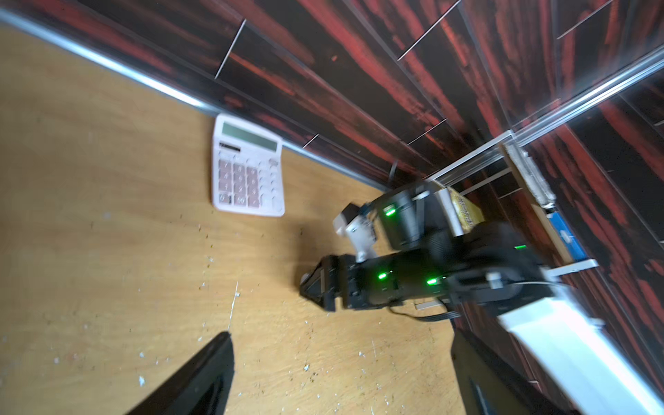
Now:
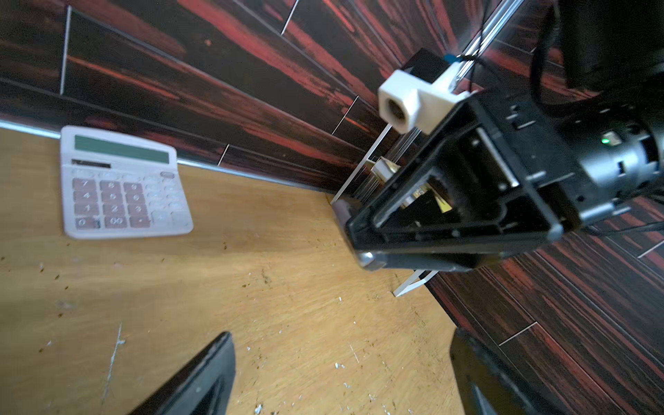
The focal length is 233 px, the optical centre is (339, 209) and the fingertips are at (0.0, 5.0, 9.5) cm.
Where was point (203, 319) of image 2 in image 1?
[282, 291]
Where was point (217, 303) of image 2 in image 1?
[291, 281]
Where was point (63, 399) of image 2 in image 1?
[210, 323]
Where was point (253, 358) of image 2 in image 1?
[308, 330]
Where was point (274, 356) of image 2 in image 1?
[321, 332]
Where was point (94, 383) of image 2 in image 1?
[224, 318]
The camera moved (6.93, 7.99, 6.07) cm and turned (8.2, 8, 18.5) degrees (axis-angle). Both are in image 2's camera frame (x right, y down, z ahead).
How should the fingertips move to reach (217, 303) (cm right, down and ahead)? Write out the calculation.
In image 1: (291, 281)
Lens distortion: small
Corrected for the turn = (291, 281) rotated by (-8.2, -8, -18.5) degrees = (286, 341)
Parallax in x = 286 - 217 = 69 px
Pixels from centre = 286 - 339 = -53 px
Depth = (focal length · move right - pixels from centre · move ahead) / parallax = (233 · 6.93 - (-53) · 6.07) / 69 = (1614.69 - (-321.71)) / 69 = 1936.4 / 69 = 28.1 cm
Right of the camera ≈ -14.9 cm
Down from the camera ≈ 10.6 cm
Offset = (right, down, depth) - fingertips = (-14.9, 10.6, 28.1) - (0.0, 5.0, 9.5) = (-14.9, 5.6, 18.6) cm
Between the fingers? no
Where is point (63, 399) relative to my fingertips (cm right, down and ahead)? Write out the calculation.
In image 1: (210, 323)
Lens distortion: small
Corrected for the turn = (210, 323) rotated by (-8.2, -8, -18.5) degrees = (207, 430)
Parallax in x = 207 - 63 = 144 px
Pixels from centre = 207 - 339 = -132 px
Depth = (focal length · move right - pixels from centre · move ahead) / parallax = (233 · 6.93 - (-132) · 6.07) / 144 = (1614.69 - (-801.24)) / 144 = 2415.93 / 144 = 16.8 cm
Right of the camera ≈ -20.0 cm
Down from the camera ≈ 12.8 cm
Offset = (right, down, depth) - fingertips = (-20.0, 12.8, 16.8) - (0.0, 5.0, 9.5) = (-20.0, 7.8, 7.3) cm
Between the fingers? no
